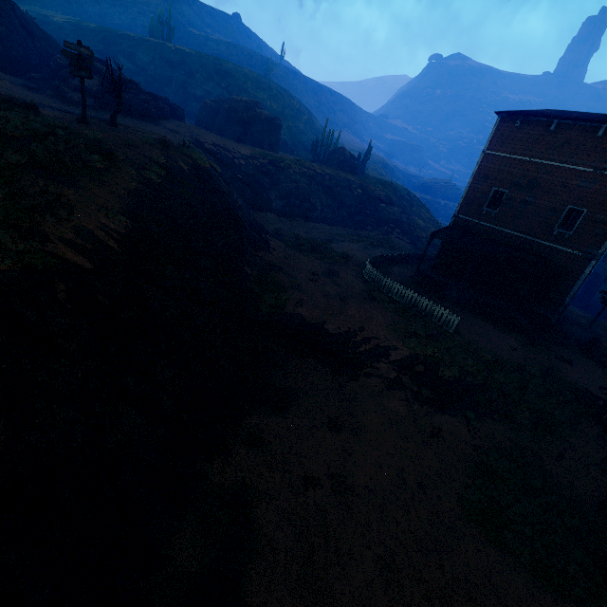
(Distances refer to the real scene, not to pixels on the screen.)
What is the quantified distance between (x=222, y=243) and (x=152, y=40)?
63.6 meters

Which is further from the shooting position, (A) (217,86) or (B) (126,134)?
(A) (217,86)

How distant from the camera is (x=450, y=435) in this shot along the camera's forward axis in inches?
478

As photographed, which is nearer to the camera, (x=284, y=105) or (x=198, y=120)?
(x=198, y=120)

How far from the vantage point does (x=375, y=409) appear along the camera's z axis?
12133mm

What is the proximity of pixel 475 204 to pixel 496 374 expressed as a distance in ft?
37.4

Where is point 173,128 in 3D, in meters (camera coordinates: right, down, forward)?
(-11.92, -16.00, 27.75)

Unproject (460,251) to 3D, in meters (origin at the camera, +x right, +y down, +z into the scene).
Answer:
(10.85, -3.57, 20.98)

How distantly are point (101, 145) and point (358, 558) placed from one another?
1734cm

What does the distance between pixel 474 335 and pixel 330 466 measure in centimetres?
1171

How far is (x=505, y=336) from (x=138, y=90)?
113 feet

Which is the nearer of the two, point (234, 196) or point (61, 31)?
point (234, 196)

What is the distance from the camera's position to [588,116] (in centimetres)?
1623

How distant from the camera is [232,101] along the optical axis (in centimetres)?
3975

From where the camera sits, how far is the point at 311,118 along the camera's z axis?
65.7 meters

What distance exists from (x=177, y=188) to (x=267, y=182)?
19124 mm

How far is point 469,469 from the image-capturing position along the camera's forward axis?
1098cm

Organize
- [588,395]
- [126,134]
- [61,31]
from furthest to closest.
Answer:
[61,31], [126,134], [588,395]

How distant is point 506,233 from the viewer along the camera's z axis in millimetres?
18906

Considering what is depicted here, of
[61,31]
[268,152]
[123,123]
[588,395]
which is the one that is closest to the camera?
[588,395]

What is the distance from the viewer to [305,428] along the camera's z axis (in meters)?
10.8

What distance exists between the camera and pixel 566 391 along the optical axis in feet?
47.5

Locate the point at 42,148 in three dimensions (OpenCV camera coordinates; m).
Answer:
(-8.88, -5.27, 10.31)
